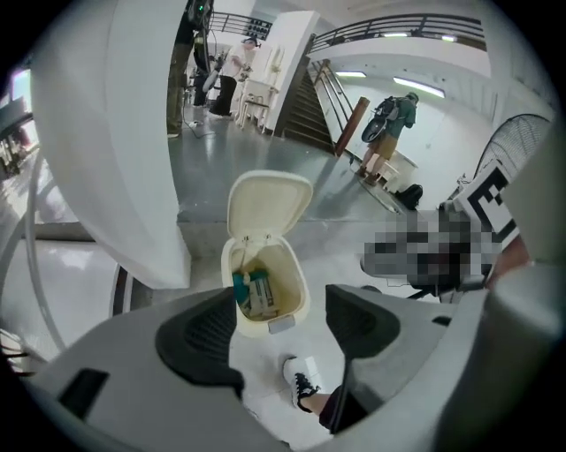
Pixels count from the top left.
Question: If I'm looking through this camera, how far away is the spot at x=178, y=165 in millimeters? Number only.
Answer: 716

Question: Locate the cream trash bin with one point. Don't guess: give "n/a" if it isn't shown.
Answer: x=295, y=292

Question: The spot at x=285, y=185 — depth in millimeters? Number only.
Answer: 273

